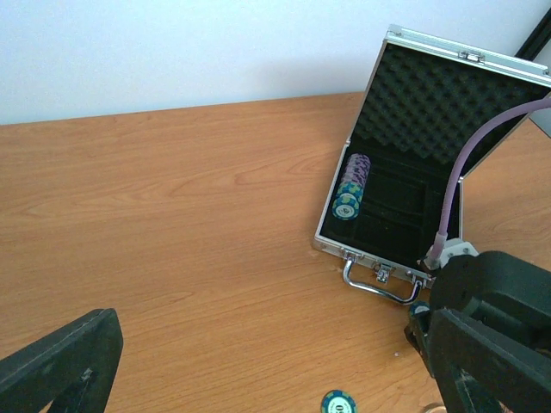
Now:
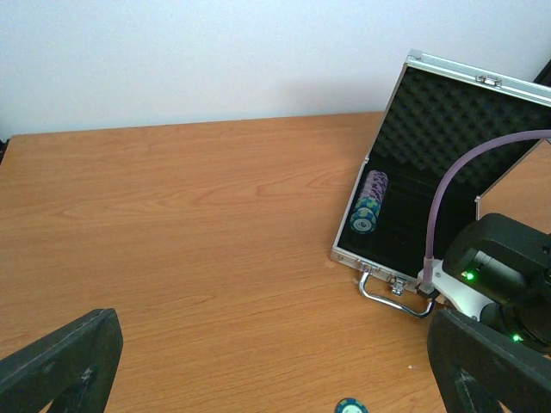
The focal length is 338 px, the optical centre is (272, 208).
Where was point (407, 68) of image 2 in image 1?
[387, 45]
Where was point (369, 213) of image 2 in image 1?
[352, 199]
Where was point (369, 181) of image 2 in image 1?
[351, 165]
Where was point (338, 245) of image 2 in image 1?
[321, 233]
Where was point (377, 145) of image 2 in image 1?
[358, 127]
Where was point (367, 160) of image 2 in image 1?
[348, 143]
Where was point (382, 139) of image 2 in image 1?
[363, 121]
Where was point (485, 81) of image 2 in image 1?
[468, 57]
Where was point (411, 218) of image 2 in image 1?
[394, 202]
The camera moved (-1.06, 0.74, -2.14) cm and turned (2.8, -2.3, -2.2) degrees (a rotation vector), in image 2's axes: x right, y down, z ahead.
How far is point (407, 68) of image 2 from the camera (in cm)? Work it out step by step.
In image 1: (387, 45)
Lens distortion: small
Corrected for the turn = (387, 45) rotated by (-2.8, 2.3, 2.2) degrees = (406, 67)
Disparity in x = 406 - 407 = -1 px, too small to triangulate
Depth ≈ 42.7 cm
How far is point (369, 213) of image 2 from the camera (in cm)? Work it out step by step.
In image 1: (352, 199)
Lens distortion: small
Corrected for the turn = (352, 199) rotated by (-2.8, 2.3, 2.2) degrees = (366, 219)
Disparity in y = 219 - 213 = 6 px, too small to triangulate
Depth ≈ 51.4 cm
